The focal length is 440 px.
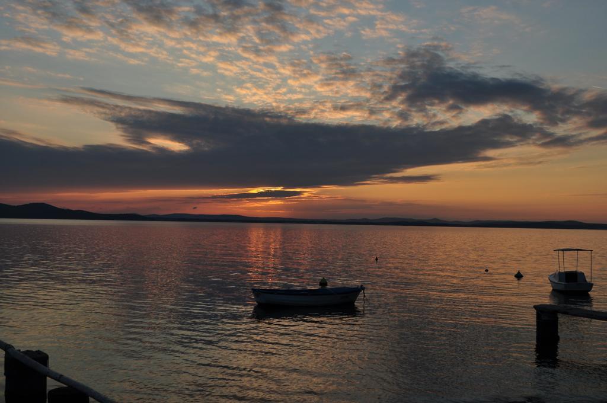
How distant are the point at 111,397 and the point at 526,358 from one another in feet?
73.7

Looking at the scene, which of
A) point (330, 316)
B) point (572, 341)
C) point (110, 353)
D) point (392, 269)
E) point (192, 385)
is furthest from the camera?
point (392, 269)

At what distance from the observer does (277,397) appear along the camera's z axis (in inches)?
769

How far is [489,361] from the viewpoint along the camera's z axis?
990 inches

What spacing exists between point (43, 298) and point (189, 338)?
19783 mm

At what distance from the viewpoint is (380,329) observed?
32562mm

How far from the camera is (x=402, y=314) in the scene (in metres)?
37.6

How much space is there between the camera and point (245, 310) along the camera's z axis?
3891 centimetres

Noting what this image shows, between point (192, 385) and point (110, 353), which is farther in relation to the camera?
point (110, 353)

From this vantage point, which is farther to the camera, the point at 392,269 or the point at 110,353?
the point at 392,269

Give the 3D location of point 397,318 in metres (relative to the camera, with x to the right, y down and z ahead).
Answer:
(7.78, 9.69, 36.31)

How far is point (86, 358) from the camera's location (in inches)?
942

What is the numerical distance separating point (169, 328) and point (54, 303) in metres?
14.0

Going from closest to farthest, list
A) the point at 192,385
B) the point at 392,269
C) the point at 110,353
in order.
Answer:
1. the point at 192,385
2. the point at 110,353
3. the point at 392,269

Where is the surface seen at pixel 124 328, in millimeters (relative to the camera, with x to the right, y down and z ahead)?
(-12532, 8874, 30750)

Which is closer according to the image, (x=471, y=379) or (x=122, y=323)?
(x=471, y=379)

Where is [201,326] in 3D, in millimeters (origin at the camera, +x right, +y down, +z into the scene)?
(-7392, 9064, 31703)

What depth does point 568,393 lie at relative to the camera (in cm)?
2061

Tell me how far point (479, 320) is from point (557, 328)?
762 centimetres

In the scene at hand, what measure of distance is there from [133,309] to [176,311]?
12.5 feet

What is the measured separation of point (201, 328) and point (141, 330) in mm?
4020

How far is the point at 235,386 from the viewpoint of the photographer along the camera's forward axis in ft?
67.7

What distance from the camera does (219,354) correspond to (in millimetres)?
25297
